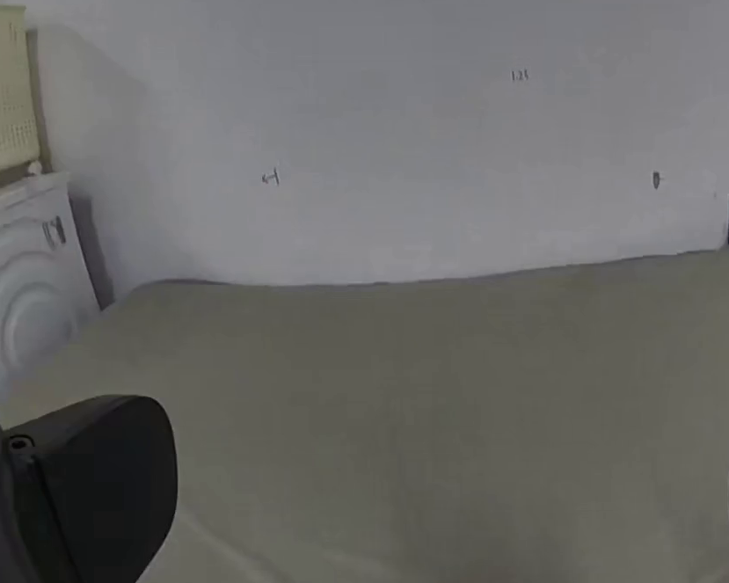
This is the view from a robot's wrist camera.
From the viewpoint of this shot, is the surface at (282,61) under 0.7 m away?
No
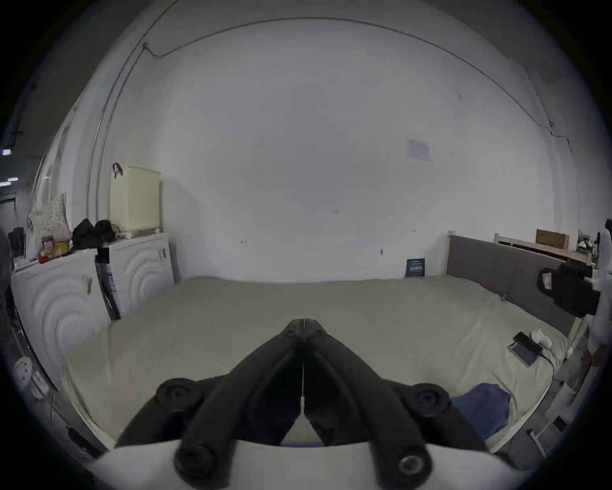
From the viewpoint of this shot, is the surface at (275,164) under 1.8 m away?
Yes
